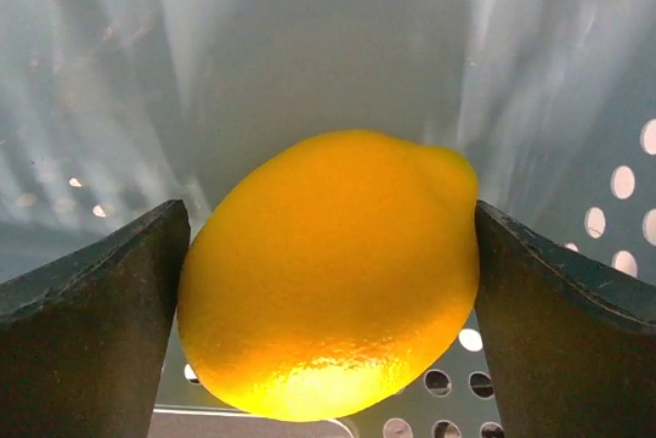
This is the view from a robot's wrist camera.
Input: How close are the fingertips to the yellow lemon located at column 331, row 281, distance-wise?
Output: 1.3 inches
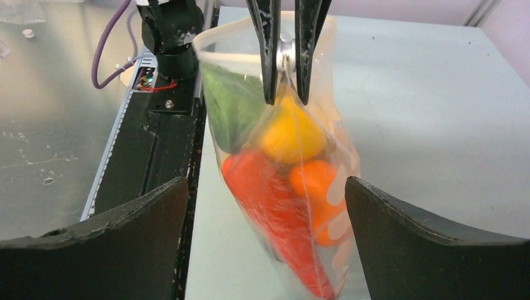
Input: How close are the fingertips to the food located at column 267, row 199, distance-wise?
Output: 2.1 inches
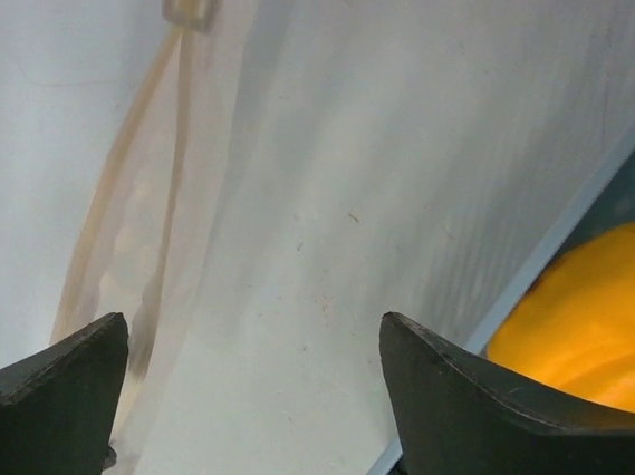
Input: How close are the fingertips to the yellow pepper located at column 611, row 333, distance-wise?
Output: 5.1 inches
